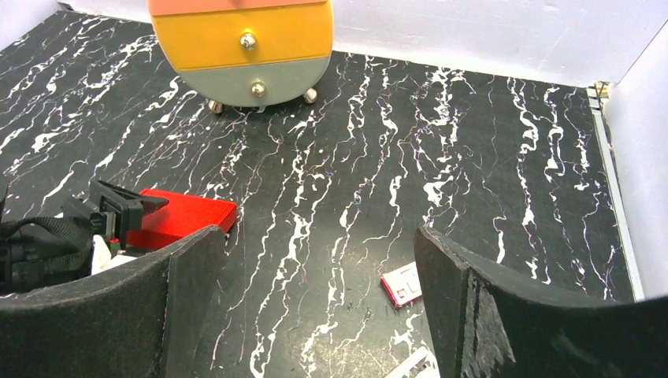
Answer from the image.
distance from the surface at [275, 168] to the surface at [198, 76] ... 169 millimeters
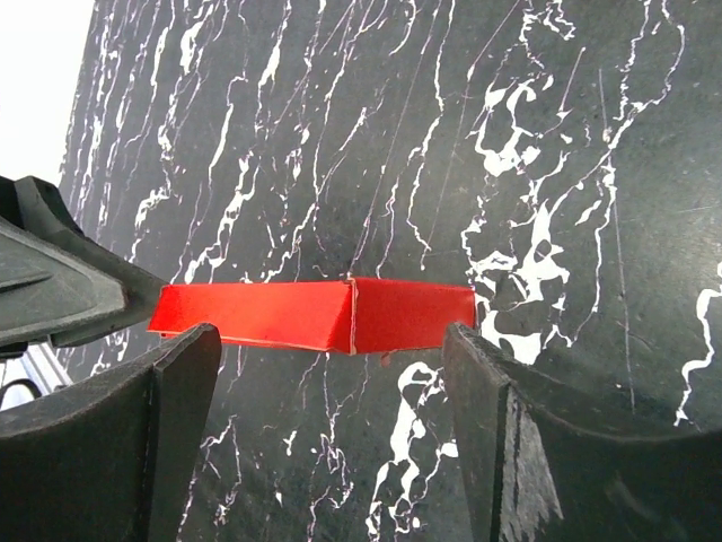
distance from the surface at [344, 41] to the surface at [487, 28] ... 94 millimeters
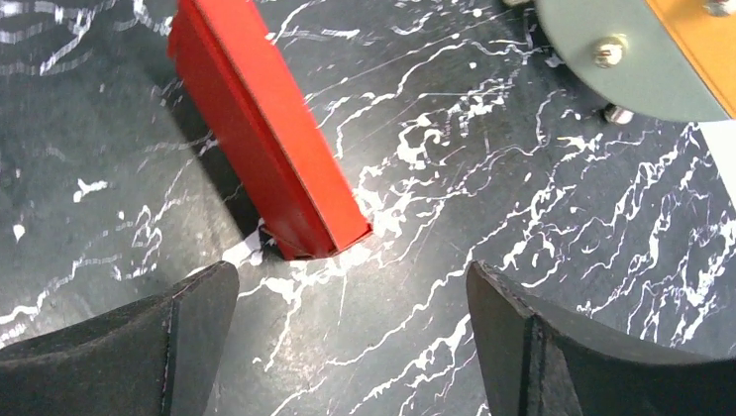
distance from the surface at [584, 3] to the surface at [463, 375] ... 289 millimeters
